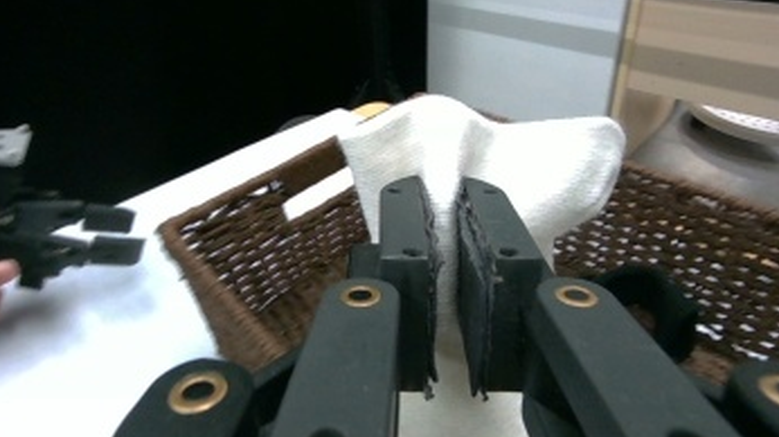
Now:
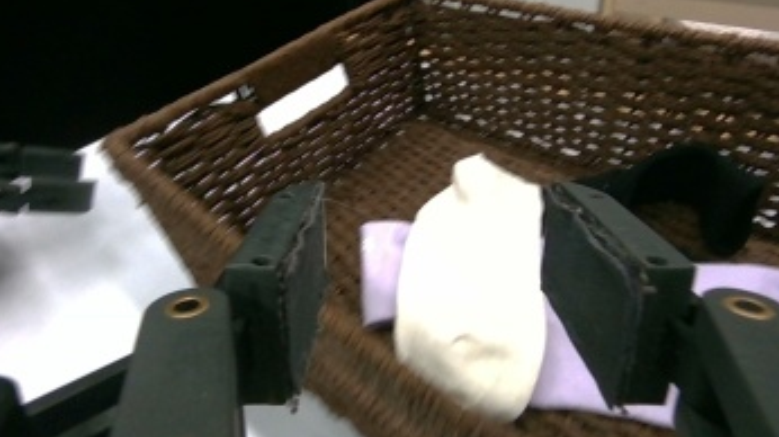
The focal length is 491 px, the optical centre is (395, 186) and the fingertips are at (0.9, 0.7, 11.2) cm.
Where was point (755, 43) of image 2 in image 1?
[699, 189]
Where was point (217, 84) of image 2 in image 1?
[254, 180]
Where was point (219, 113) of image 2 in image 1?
[252, 203]
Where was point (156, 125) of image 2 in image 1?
[201, 213]
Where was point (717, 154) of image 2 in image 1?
[666, 271]
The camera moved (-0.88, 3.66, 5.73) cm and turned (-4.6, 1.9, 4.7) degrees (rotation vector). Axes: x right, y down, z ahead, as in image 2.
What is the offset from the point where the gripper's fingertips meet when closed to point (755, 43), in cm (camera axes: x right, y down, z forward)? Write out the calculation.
Same point in image 1: (699, 189)
Lens distortion: small
Corrected for the turn = (699, 189) rotated by (4.6, -1.9, -4.7) degrees = (676, 126)
Parallax in y = 126 - 43 = 83 px
Pixels from centre = 126 - 186 = -60 px
Depth = (focal length * move down - pixels from centre * move ahead) / parallax = (491 * 3.66 - (-60) * 5.73) / 83 = (1797.06 - (-343.8)) / 83 = 2140.86 / 83 = 25.8 cm
Right of the camera ~ 19.1 cm
Down from the camera ~ -7.6 cm
Offset = (right, down, depth) - fingertips = (19.1, -7.6, 25.8) - (0.9, 0.7, 11.2) = (18.2, -8.3, 14.6) cm
If I closed now, would that point be between the fingertips? no
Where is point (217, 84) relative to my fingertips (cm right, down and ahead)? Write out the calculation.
Same point in image 1: (254, 180)
Lens distortion: small
Corrected for the turn = (254, 180) rotated by (4.6, -1.9, -4.7) degrees = (234, 153)
Parallax in y = 153 - 84 = 69 px
Pixels from centre = 153 - 186 = -33 px
Depth = (focal length * move down - pixels from centre * move ahead) / parallax = (491 * 3.66 - (-33) * 5.73) / 69 = (1797.06 - (-189.09)) / 69 = 1986.15 / 69 = 28.8 cm
Right of the camera = (x - centre x) * depth / focal length = (217 - 395) * 28.8 / 491 = -10.4 cm
Down from the camera = (y - centre y) * depth / focal length = (84 - 186) * 28.8 / 491 = -6.0 cm
Offset = (right, down, depth) - fingertips = (-10.4, -6.0, 28.8) - (0.9, 0.7, 11.2) = (-11.3, -6.7, 17.6) cm
If I closed now, would that point be between the fingertips? no
